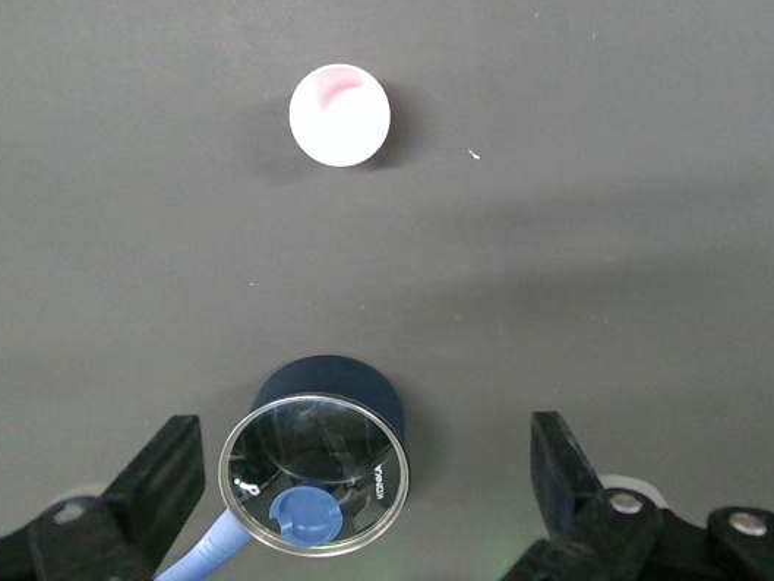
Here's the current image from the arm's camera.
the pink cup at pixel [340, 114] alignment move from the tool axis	Left: 4.7 centimetres, up: 13.9 centimetres
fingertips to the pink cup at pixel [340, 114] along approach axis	35.1 centimetres
